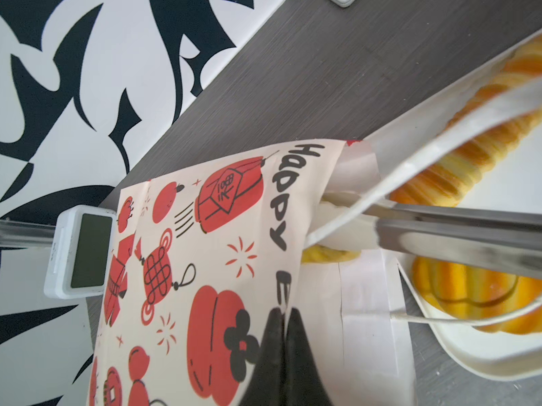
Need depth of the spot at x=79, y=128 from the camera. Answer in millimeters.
403 millimeters.
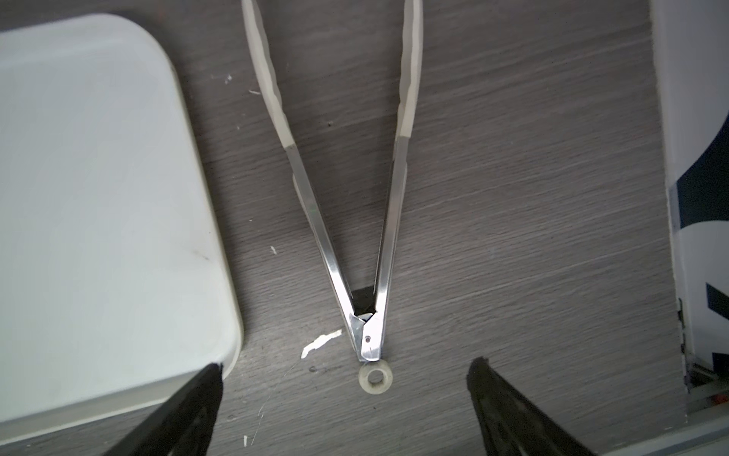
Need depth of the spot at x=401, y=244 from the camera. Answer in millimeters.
183 millimeters.
